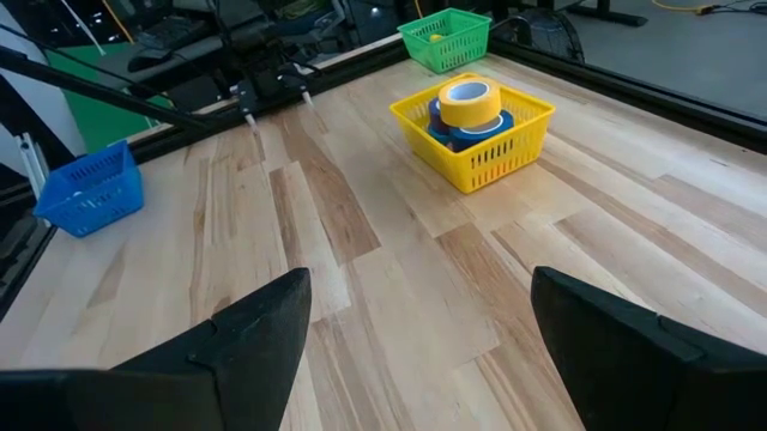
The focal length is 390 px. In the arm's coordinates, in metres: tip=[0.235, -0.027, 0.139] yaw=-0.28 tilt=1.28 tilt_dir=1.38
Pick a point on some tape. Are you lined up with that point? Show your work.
Tape: at (470, 96)
Going straight down, the gripper lands: below the image
Gap right in the image ≈ 0.049 m
Gap up in the image ≈ 0.307 m
Image right, in the arm's axes = (cos(yaw), sin(yaw)) = (cos(-0.28), sin(-0.28)) = (0.961, -0.276)
Image up, in the arm's axes = (-sin(yaw), cos(yaw)) = (0.276, 0.961)
Move = gap right * image right + gap up * image up = 0.049 * (0.961, -0.276) + 0.307 * (0.276, 0.961) = (0.132, 0.282) m
Goal = tip + move = (0.235, -0.027) + (0.132, 0.282) = (0.367, 0.255) m
Distance to move = sqrt(0.132^2 + 0.282^2) = 0.311 m
Lined up (within 0.02 m)? 0.311 >= 0.02, so no
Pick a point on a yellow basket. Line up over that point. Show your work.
Yellow basket: at (475, 167)
Going straight down, the gripper lands: below the image
Gap right in the image ≈ 0.035 m
Gap up in the image ≈ 0.235 m
Image right, in the arm's axes = (cos(yaw), sin(yaw)) = (cos(-0.28), sin(-0.28)) = (0.961, -0.276)
Image up, in the arm's axes = (-sin(yaw), cos(yaw)) = (0.276, 0.961)
Move = gap right * image right + gap up * image up = 0.035 * (0.961, -0.276) + 0.235 * (0.276, 0.961) = (0.098, 0.216) m
Goal = tip + move = (0.235, -0.027) + (0.098, 0.216) = (0.333, 0.189) m
Distance to move = sqrt(0.098^2 + 0.216^2) = 0.237 m
Lined up before moving (within 0.02 m)? 0.237 >= 0.02, so no
